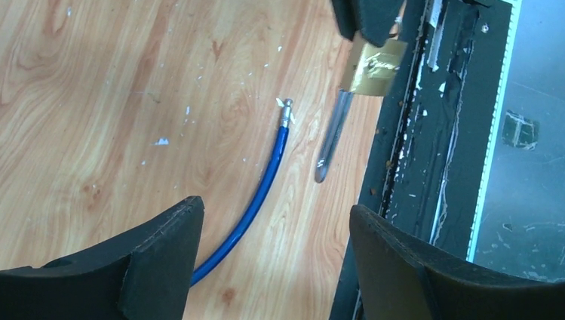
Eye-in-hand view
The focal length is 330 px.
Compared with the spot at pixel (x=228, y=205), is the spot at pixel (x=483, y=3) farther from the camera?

Yes.

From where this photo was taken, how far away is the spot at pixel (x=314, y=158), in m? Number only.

0.371

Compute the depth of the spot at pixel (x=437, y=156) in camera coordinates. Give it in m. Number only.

0.407

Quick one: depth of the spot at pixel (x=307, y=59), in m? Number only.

0.380

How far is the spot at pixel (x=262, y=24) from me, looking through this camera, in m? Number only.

0.372

